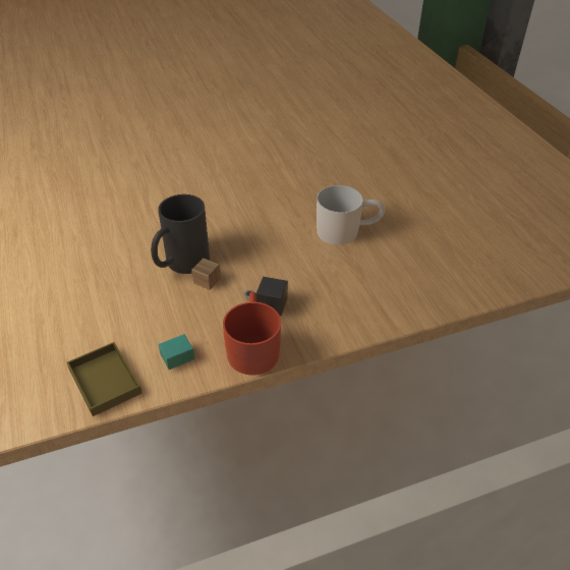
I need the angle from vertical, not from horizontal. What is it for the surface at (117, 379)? 90 deg.
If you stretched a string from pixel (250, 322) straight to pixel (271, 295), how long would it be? 5.2 cm.
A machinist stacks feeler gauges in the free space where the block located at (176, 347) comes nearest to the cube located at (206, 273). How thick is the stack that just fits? 11.3 cm.
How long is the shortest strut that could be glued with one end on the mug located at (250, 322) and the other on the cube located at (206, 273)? 8.4 cm.
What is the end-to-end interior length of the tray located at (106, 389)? 8.6 cm.
